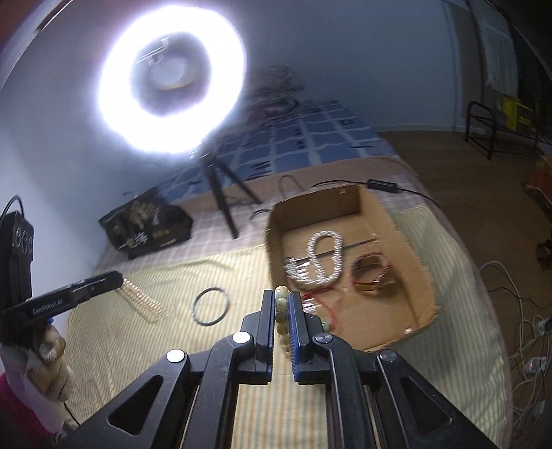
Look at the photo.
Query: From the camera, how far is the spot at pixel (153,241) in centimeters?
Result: The spot at pixel (153,241) sits about 45.8 centimeters away.
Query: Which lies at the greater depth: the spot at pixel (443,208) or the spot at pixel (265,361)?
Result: Farther: the spot at pixel (443,208)
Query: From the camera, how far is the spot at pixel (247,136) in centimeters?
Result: I'd say 96.8 centimeters.
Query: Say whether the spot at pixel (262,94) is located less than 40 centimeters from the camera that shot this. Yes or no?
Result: No
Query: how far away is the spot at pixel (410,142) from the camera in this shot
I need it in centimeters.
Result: Somewhere near 120.4 centimeters.
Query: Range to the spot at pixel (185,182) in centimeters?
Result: Depth: 77.1 centimeters.
